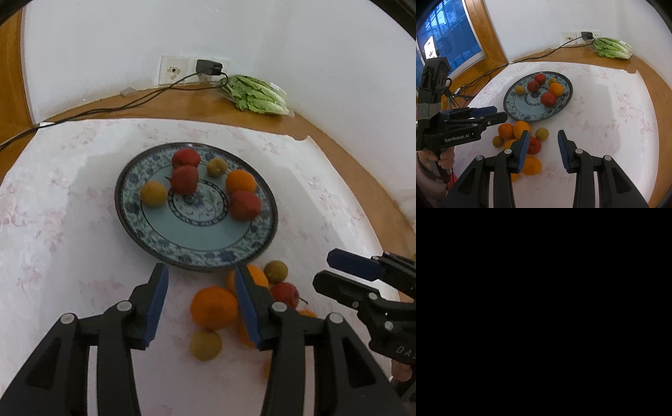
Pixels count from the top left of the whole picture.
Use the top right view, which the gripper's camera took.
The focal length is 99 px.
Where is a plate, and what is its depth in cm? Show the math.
Pixel: (566, 96)
Opposite edges: (503, 108), (572, 85)
Apparent span = √((572 - 503)² + (108 - 85)²) = 73 px
Physical span ≈ 17.4 cm
Distance from the camera = focal length · physical span / apparent span = 99 · 17.4 / 73 = 23.6 cm
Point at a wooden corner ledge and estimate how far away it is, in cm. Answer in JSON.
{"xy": [576, 56], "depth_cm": 37.9}
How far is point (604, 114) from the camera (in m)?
0.176
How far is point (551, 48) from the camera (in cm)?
48.2
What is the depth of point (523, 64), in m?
0.423
